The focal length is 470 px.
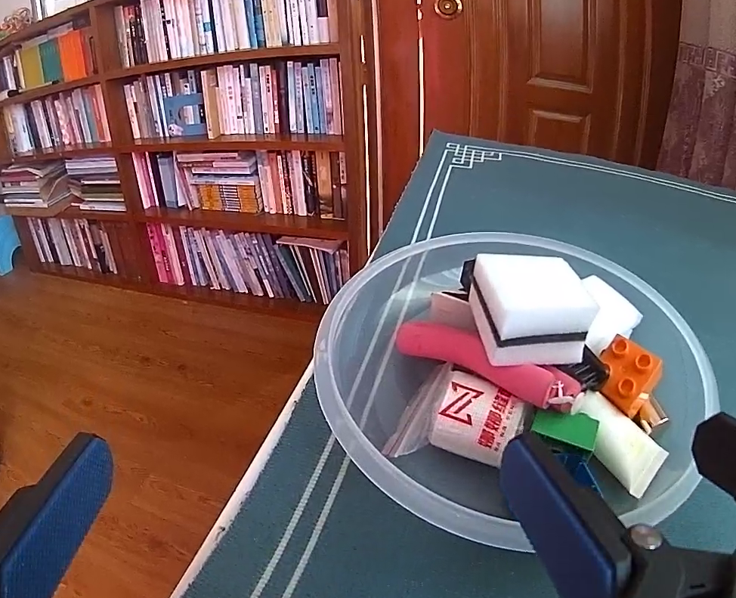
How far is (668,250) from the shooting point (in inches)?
14.75

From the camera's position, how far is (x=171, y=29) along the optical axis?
1.101m

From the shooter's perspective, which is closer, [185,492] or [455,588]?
[455,588]

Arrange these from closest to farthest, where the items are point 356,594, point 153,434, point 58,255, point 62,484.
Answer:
1. point 62,484
2. point 356,594
3. point 153,434
4. point 58,255

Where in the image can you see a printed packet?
(474, 414)

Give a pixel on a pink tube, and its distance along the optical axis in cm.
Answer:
(474, 357), 20.9 cm

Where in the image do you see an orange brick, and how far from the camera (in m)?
[629,373], 0.207 m

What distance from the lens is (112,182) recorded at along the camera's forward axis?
140.1 centimetres

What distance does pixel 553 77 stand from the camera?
1062 mm

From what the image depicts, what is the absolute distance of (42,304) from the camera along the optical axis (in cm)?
154.4

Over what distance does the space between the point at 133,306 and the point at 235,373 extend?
1.883 ft

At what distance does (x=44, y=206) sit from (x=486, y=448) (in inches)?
73.98

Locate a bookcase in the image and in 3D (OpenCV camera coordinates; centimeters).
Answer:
(194, 127), at (-50.7, -51.8, 125.2)

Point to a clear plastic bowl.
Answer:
(345, 391)

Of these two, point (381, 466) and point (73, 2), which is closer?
point (381, 466)

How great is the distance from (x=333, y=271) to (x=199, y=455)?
0.671m

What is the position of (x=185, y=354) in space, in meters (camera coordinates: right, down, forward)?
(-0.551, 0.171, 1.324)

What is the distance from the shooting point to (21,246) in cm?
175.6

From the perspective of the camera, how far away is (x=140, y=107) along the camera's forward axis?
1.256 m

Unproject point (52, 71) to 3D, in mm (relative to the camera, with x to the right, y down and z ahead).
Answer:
(-1133, -861, 1270)

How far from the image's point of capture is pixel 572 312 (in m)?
0.181

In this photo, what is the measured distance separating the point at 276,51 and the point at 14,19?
113.4 cm
